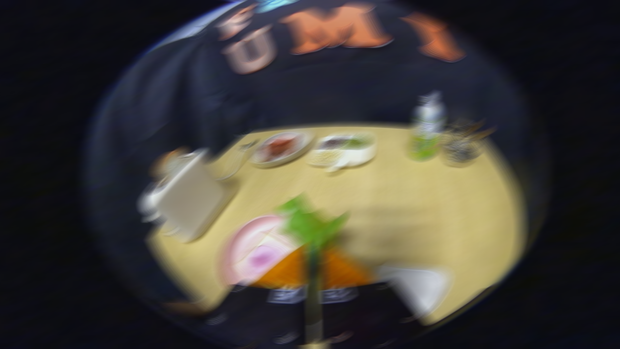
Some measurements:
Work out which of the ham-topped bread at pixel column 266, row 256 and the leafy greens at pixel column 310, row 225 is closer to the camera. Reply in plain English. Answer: The leafy greens, it seems.
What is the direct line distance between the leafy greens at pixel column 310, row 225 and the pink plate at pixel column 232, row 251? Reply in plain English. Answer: I get 20.5 cm.
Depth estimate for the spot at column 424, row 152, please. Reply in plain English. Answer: The spot at column 424, row 152 sits about 32.1 cm away.
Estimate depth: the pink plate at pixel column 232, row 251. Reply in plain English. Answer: About 24.4 cm from the camera.
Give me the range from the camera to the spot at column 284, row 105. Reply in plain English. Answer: It's about 75.1 cm away.
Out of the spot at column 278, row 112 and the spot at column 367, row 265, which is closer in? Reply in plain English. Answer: The spot at column 367, row 265 is closer to the camera.
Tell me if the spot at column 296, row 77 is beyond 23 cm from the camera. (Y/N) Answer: Y
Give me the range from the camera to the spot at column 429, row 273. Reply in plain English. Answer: It's roughly 14.7 cm from the lens.
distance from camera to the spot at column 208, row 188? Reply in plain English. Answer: About 33.0 cm.
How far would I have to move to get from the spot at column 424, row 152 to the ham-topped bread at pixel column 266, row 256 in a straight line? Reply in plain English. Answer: It's about 42.2 cm.
